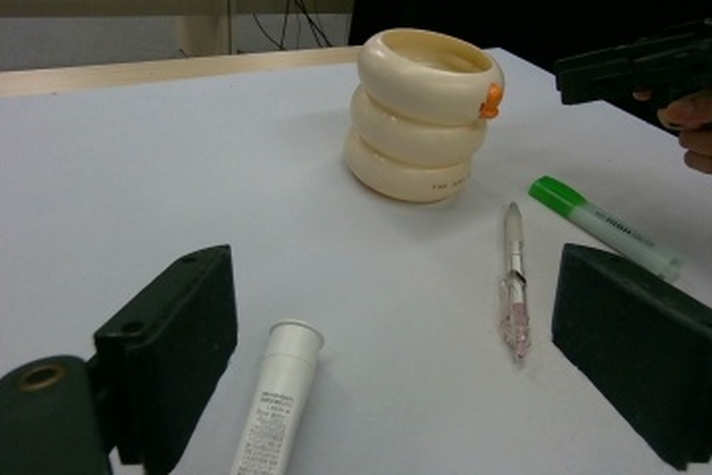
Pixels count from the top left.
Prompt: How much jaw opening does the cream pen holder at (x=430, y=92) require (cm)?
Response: 9.6 cm.

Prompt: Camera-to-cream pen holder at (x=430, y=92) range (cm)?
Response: 26.0 cm.

